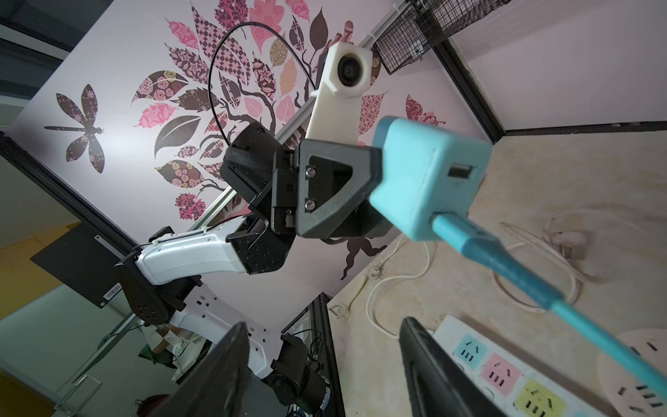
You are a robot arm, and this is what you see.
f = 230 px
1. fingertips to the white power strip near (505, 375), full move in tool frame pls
right 0.223 m / down 0.220 m / forward 0.098 m
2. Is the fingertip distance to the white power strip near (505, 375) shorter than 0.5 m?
yes
